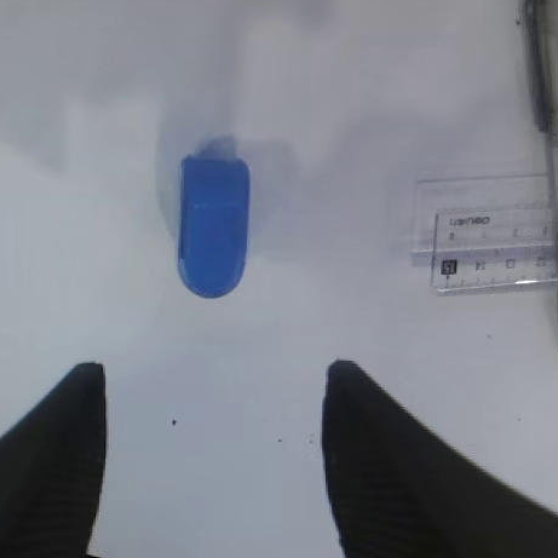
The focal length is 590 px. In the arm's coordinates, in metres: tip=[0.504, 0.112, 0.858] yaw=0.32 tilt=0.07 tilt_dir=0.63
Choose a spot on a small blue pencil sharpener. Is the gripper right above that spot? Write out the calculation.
Small blue pencil sharpener: at (213, 183)
Where the gripper would land: (203, 302)
Gap right in the image ≈ 0.004 m
Gap up in the image ≈ 0.032 m
Image right, in the arm's axes = (cos(yaw), sin(yaw)) = (cos(0.32), sin(0.32)) = (0.949, 0.315)
Image up, in the arm's axes = (-sin(yaw), cos(yaw)) = (-0.315, 0.949)
Move = gap right × image right + gap up × image up = 0.004 × (0.949, 0.315) + 0.032 × (-0.315, 0.949) = (-0.006, 0.032) m
Target = tip + move = (0.504, 0.112) + (-0.006, 0.032) = (0.498, 0.144) m
Length of the move = √((-0.006)² + 0.032²) = 0.033 m
Lined up (within 0.02 m)? 0.033 ≥ 0.02, so no
